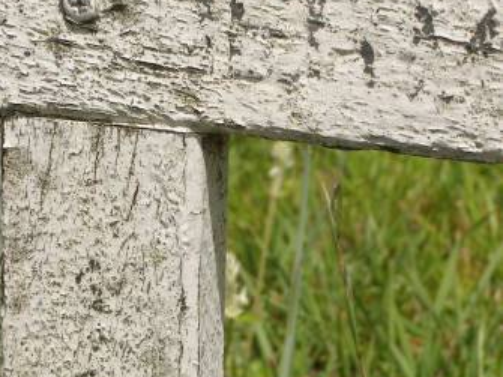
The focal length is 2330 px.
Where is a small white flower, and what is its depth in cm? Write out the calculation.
Position in the image: (234, 289)
Edge pixels: (233, 254), (236, 317)
Apparent size = √((236 - 233)² + (317 - 254)²) = 63 px
Actual size ≈ 2.0 cm
Depth = focal length × actual size / apparent size = 2330 × 2.0 / 63 = 74.0 cm
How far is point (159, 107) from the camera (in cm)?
51.5
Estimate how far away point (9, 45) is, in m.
0.521
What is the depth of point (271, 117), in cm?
50.8
